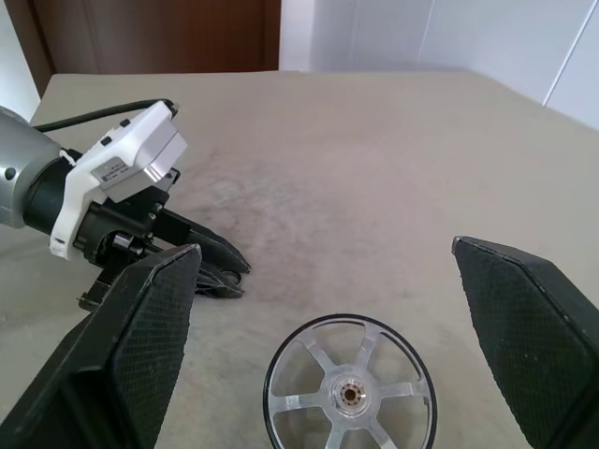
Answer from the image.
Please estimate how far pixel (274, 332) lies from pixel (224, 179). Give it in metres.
0.175 metres
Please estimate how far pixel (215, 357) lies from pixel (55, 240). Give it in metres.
0.110 metres
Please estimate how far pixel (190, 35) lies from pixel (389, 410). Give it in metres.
0.922 metres
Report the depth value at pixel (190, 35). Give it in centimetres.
87.1 centimetres
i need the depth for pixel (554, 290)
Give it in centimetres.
6.7 centimetres
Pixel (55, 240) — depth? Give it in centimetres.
20.2 centimetres
